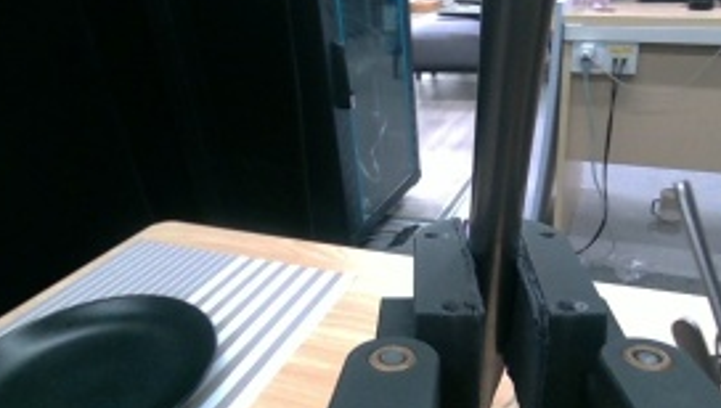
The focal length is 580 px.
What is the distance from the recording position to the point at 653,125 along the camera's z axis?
1.497m

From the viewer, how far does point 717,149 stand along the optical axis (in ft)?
4.742

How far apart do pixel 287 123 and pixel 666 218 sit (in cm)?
133.2

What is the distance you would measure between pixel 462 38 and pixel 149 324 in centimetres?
302.3

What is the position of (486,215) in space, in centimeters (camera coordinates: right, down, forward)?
(1.9, 0.2, 8.4)

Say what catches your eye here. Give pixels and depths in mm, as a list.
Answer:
- knife (510, 75): 72 mm

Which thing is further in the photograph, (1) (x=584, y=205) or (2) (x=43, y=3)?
(1) (x=584, y=205)

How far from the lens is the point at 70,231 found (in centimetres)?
143.7

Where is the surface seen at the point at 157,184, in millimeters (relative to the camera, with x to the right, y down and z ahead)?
(-545, -51, 1663)

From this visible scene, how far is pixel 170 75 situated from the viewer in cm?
160.1

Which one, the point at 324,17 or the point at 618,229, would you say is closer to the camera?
the point at 324,17

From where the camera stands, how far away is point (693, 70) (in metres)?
1.396

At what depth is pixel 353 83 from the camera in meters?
1.778

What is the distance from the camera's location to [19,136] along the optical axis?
1314mm

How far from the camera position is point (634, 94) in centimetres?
148.5

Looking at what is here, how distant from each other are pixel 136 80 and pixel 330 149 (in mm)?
518

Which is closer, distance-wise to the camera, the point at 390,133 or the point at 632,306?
the point at 632,306

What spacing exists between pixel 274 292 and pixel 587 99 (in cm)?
124.8
